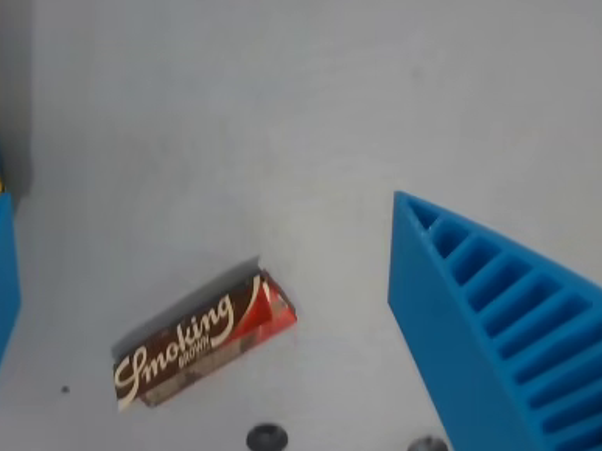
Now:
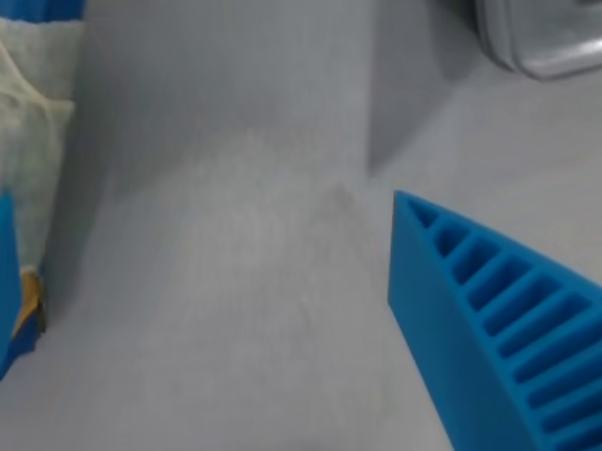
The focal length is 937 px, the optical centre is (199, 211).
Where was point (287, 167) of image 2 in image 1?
[143, 66]
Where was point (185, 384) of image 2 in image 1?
[117, 226]
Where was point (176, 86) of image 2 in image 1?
[58, 25]
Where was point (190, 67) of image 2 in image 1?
[64, 11]
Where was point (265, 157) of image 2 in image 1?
[128, 62]
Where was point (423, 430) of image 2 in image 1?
[285, 230]
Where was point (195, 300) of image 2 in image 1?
[108, 167]
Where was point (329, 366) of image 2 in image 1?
[209, 197]
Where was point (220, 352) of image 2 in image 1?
[134, 200]
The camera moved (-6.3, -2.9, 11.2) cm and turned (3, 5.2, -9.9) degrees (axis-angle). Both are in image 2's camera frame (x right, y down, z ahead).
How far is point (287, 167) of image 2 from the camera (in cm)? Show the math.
Match in image 1: (143, 66)
Lens distortion: small
Corrected for the turn = (143, 66) rotated by (-3, -5.2, 9.9) degrees = (80, 100)
Shift in x = 80 - 287 = -207 px
Pixels from centre = 80 - 199 = -119 px
Depth = (focal length * move right - pixels from centre * move ahead) / shift = (937 * (-6.3) - (-119) * 11.2) / (-207) = (-5903.1 - (-1332.8)) / (-207) = -4570.3 / (-207) = 22.1 cm
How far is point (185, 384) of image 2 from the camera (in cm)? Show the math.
Match in image 1: (117, 226)
Lens distortion: small
Corrected for the turn = (117, 226) rotated by (-3, -5.2, 9.9) degrees = (25, 253)
Shift in x = 25 - 185 = -160 px
Pixels from centre = 25 - 199 = -174 px
Depth = (focal length * move right - pixels from centre * move ahead) / shift = (937 * (-6.3) - (-174) * 11.2) / (-160) = (-5903.1 - (-1948.8)) / (-160) = -3954.3 / (-160) = 24.7 cm
